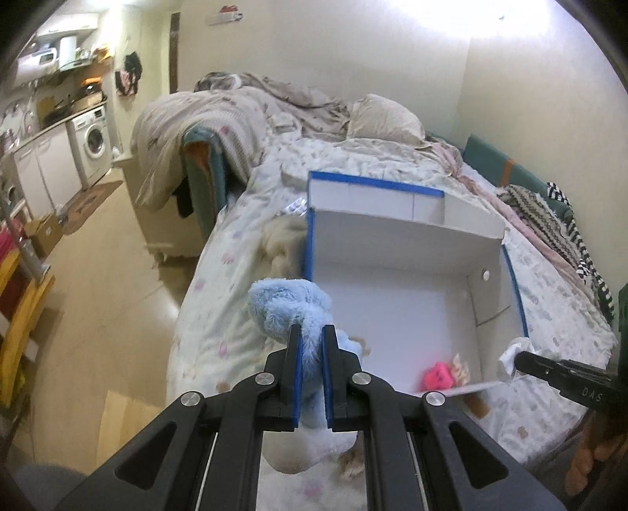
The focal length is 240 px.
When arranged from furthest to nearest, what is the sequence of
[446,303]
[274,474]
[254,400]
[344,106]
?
[344,106], [446,303], [274,474], [254,400]

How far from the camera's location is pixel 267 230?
45.0 centimetres

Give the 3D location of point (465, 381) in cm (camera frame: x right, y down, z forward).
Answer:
(23.8, 17.5, 28.8)

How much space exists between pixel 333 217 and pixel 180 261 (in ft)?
3.304

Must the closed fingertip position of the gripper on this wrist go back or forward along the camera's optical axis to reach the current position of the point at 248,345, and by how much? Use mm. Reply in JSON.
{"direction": "forward", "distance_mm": 207}

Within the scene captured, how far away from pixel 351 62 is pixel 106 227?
2.012 meters

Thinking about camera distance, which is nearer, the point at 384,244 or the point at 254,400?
the point at 254,400

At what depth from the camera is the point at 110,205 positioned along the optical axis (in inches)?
55.82

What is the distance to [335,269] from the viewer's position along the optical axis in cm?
40.7

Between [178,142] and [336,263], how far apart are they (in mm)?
458

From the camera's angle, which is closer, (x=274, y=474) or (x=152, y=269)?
(x=274, y=474)

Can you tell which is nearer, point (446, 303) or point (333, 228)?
point (333, 228)

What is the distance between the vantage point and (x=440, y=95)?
1.303 metres

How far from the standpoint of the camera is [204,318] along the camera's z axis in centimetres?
35.4

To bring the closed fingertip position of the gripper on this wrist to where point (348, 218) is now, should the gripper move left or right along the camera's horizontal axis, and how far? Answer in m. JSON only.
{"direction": "right", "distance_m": 0.050}

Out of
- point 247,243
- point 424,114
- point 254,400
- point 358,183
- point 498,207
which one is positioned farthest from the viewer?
point 424,114

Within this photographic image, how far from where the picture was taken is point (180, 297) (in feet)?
3.061

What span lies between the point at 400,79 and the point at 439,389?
1.835m

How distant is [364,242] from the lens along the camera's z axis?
0.360 meters

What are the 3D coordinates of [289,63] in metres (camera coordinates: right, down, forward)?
(-0.143, -1.316, 1.146)

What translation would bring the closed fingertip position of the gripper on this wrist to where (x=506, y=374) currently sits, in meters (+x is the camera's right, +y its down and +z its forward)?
(0.171, 0.059, 0.013)

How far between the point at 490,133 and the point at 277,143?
1441 mm

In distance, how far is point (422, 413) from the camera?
0.199ft

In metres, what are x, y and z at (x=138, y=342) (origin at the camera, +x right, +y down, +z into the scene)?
(-0.702, 0.302, 0.763)

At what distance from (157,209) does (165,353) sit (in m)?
0.528

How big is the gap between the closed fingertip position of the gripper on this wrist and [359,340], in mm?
234

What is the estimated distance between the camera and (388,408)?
62 millimetres
